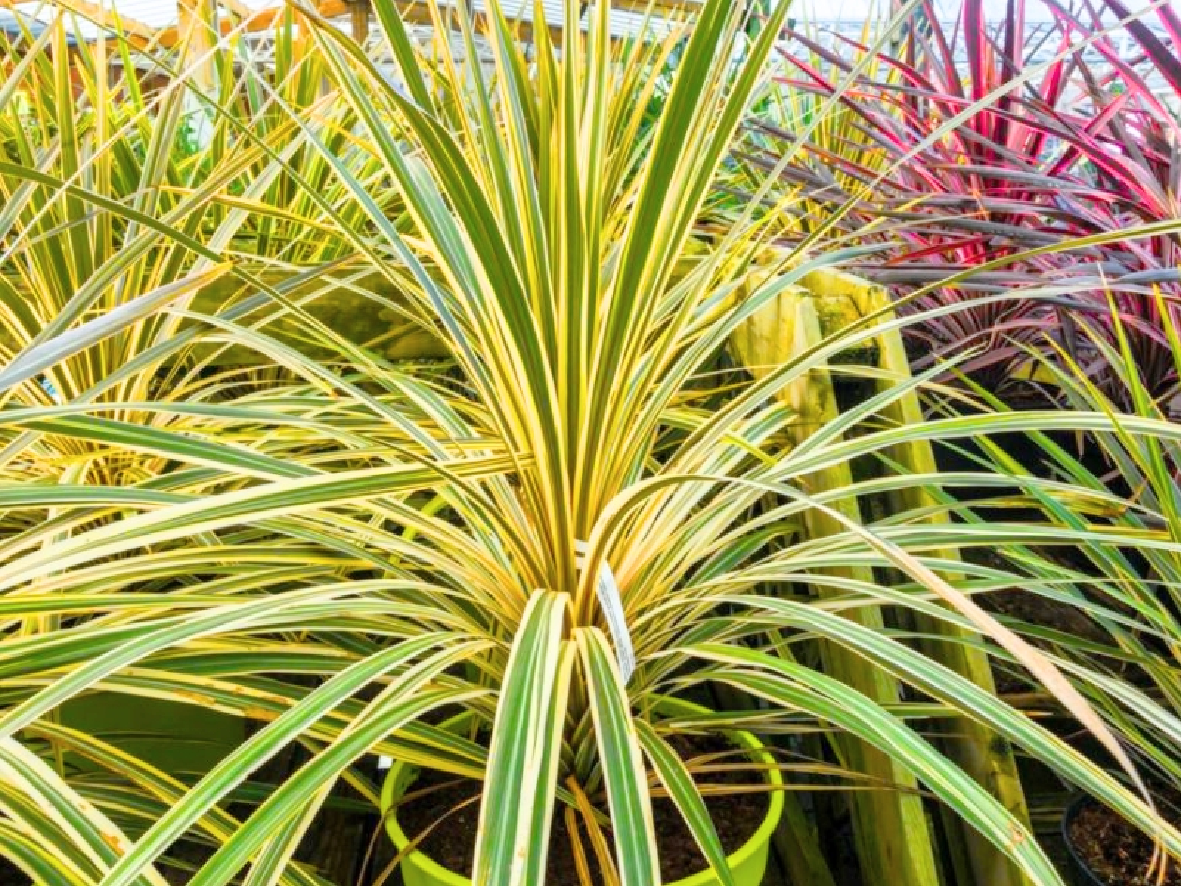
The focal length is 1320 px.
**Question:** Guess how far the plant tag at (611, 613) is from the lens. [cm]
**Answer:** around 90.7 centimeters

